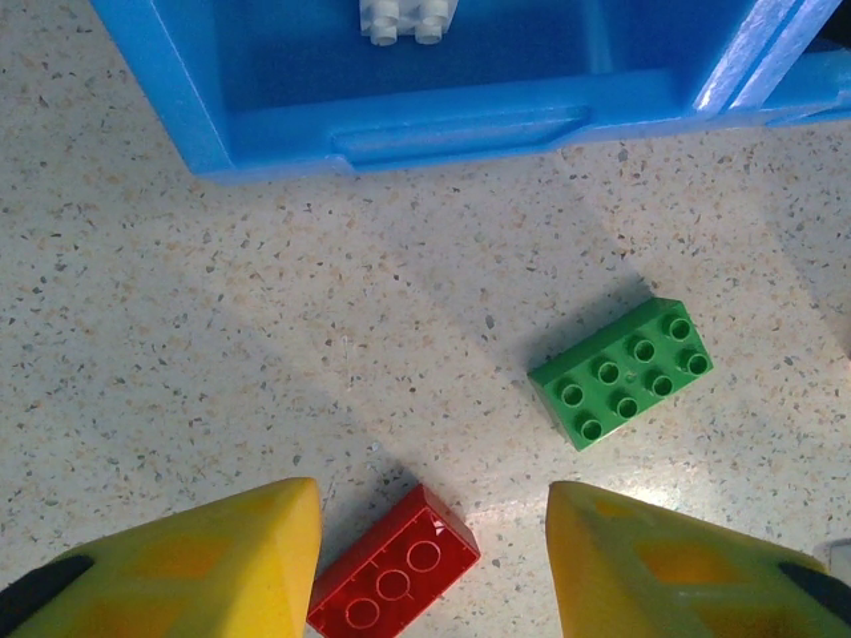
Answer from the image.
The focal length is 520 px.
<question>Would sliding the green lego seen at 620,374 leftward in the image start closing the horizontal gap to the red lego seen at 394,578?</question>
<answer>Yes.</answer>
<question>Rotate this picture by 180°. Which side is the red lego seen at 394,578 on relative to the green lego seen at 620,374, left or right?</question>
<answer>Right.</answer>
